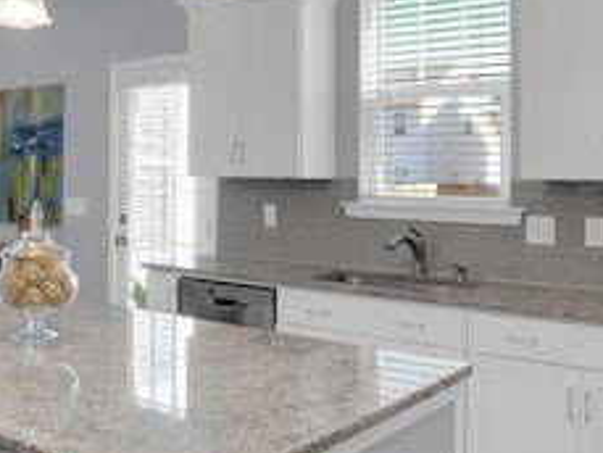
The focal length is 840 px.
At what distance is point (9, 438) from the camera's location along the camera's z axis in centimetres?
146

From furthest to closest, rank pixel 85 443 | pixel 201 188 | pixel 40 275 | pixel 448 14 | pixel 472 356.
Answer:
1. pixel 201 188
2. pixel 448 14
3. pixel 472 356
4. pixel 40 275
5. pixel 85 443

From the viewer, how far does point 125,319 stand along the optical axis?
261 cm

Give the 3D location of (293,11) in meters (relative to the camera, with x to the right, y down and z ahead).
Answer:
(-0.05, -1.05, 4.03)

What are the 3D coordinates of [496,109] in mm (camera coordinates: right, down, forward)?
(863, -539, 3880)

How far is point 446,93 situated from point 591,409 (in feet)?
5.19

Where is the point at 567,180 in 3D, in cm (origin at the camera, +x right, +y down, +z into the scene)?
(105, -19, 349)

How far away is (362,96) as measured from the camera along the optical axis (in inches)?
165

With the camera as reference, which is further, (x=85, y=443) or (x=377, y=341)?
(x=377, y=341)

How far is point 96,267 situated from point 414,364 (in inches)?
147

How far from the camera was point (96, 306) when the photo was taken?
2.86 metres

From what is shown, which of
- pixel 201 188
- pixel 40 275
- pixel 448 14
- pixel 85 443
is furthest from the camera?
pixel 201 188

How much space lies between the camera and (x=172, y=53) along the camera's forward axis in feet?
16.4

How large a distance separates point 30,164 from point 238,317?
2.71 meters

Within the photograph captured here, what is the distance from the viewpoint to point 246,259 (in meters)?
4.61

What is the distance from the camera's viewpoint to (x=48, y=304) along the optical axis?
220 cm

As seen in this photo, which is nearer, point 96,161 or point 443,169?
point 443,169

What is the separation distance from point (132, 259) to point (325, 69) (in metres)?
1.92

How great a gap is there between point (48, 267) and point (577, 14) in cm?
225

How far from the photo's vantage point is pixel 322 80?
4187mm

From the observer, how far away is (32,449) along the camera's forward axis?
1.42 m

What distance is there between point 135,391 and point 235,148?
2596 mm

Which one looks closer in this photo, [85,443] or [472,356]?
[85,443]
